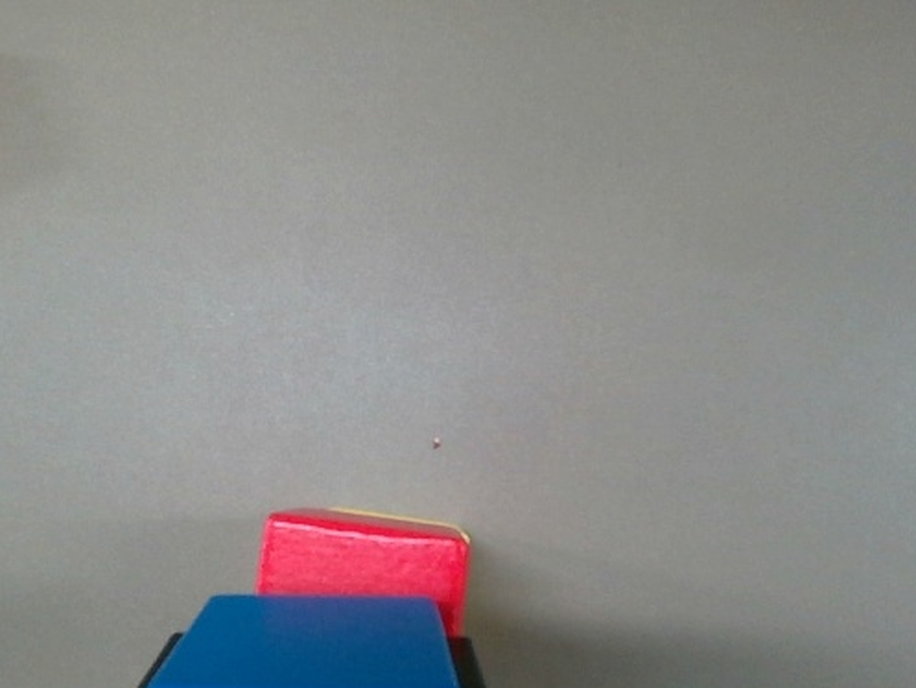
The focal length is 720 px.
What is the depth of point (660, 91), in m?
0.274
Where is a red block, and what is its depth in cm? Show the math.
Location: (317, 550)
Edge pixels: (263, 549), (467, 582)
Size in the image = sqrt((467 - 263)^2 + (582 - 549)^2) = 207 px
True size ≈ 4.9 cm
Distance from the camera = focal length * true size / size in the image = 720 * 4.9 / 207 = 17.0 cm
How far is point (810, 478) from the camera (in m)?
0.257
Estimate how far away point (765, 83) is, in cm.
27.1
